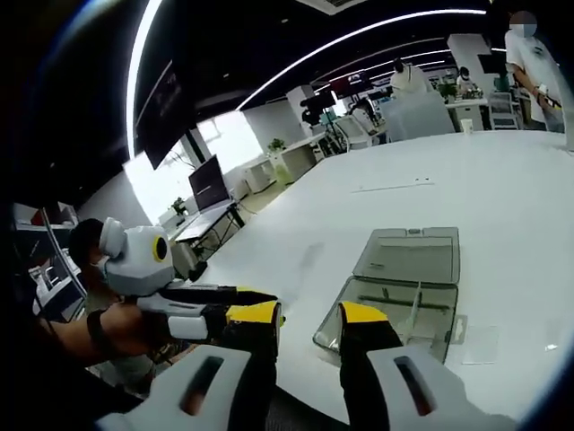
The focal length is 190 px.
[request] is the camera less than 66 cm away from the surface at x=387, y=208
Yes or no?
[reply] yes
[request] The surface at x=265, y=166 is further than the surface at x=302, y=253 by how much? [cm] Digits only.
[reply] 413
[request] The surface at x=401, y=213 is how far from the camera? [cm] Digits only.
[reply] 41
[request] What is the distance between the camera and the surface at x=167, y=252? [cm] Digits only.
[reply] 16
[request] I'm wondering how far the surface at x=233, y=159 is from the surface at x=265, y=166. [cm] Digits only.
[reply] 99
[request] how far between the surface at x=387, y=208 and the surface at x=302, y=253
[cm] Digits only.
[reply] 25
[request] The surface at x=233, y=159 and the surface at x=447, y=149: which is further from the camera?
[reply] surface at x=233, y=159
